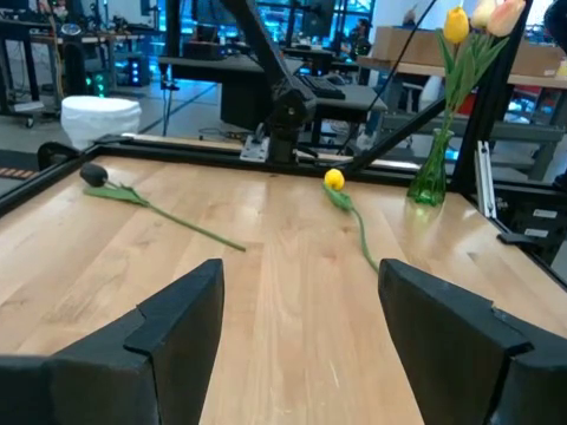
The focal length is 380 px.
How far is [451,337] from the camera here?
7.4cm

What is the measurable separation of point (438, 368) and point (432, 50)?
8.643ft

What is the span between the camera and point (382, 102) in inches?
55.23

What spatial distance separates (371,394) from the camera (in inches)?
12.19

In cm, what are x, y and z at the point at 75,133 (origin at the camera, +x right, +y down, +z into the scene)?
(-132.6, -49.9, 236.9)

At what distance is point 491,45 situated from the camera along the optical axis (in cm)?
58.5

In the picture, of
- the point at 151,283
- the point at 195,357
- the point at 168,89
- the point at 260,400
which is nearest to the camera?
the point at 195,357

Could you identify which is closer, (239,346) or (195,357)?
(195,357)

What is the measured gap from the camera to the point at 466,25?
0.563 m

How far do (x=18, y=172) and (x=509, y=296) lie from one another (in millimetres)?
3427

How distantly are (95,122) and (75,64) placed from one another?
1.067 metres

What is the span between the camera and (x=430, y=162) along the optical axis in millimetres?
700

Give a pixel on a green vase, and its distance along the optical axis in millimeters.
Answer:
[430, 175], 702 millimeters

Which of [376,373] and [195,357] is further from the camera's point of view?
[376,373]

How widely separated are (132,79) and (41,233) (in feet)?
18.011

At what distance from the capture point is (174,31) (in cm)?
131.6

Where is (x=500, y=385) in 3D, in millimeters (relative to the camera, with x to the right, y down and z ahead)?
(35, 28, 62)

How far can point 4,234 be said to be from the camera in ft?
1.489
